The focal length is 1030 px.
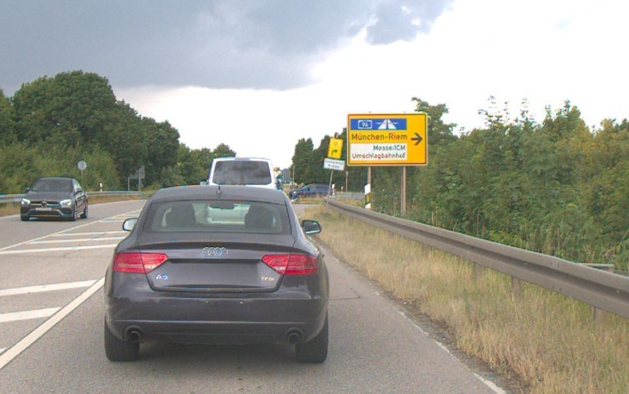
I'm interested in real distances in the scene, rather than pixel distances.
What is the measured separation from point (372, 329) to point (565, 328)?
7.58ft

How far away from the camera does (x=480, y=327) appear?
31.6 ft

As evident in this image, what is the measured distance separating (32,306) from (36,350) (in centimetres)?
300

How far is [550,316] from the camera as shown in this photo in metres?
9.35

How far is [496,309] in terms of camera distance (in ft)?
33.5

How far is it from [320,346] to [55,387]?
207 centimetres

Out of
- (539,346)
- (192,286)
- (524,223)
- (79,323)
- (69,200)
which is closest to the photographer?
(192,286)

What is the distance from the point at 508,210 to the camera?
18.4m

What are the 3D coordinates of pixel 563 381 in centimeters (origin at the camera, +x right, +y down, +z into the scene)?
(168, 119, 717)

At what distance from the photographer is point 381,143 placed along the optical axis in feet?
102

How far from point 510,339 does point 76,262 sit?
10.7 metres

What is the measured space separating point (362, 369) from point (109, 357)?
2.11m

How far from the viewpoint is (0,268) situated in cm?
1643

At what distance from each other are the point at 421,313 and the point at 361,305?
112 cm

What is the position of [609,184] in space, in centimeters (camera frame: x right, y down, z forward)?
(1033, -42, 3704)

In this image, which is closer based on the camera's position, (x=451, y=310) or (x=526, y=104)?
(x=451, y=310)

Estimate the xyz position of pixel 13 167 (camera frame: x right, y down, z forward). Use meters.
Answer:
(-16.17, -1.52, 54.73)

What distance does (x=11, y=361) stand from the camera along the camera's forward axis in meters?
8.25

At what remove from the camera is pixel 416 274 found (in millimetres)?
14376

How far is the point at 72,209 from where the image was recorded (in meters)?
35.2

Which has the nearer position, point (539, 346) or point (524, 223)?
point (539, 346)

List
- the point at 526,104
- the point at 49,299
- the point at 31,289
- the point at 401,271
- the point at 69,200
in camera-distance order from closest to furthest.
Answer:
the point at 49,299 < the point at 31,289 < the point at 401,271 < the point at 526,104 < the point at 69,200

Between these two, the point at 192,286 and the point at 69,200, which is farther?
the point at 69,200
